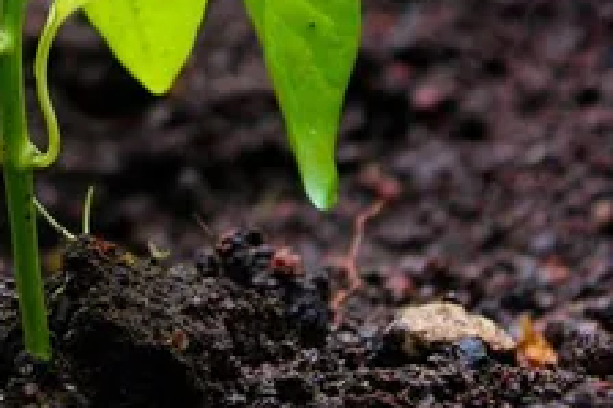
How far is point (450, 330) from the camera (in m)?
0.762
